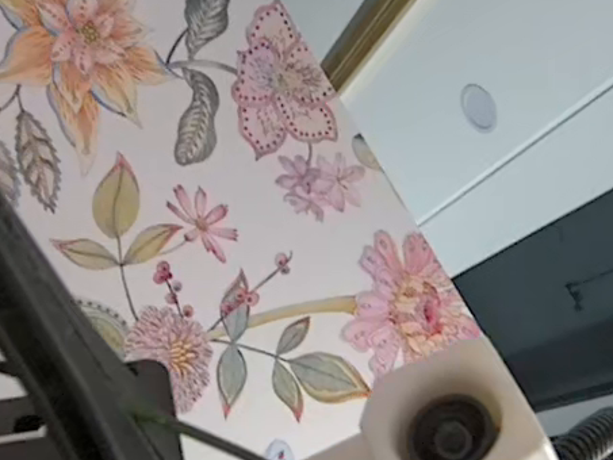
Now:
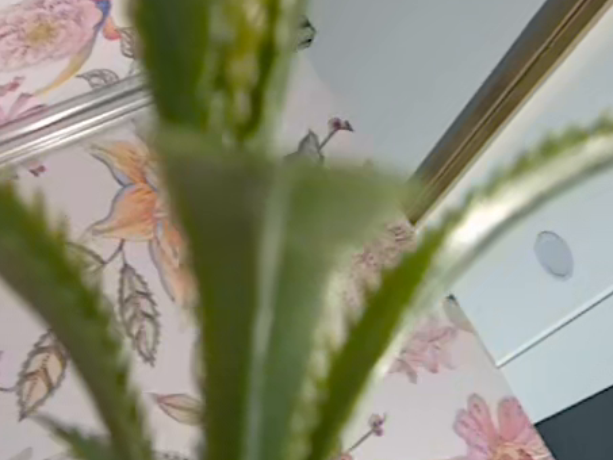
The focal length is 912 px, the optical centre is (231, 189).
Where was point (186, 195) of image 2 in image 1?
moved
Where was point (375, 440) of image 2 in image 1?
[281, 278]
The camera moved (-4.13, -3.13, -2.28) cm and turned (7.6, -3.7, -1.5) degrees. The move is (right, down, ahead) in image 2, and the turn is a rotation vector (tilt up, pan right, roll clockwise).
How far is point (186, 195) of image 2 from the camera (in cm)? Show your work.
In image 1: it moved, so can't triangulate
Depth ≈ 7.5 cm
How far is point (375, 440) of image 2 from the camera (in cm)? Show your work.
In image 1: (281, 278)
Lens distortion: small, but non-square pixels can throw off triangulation
Depth ≈ 95.8 cm
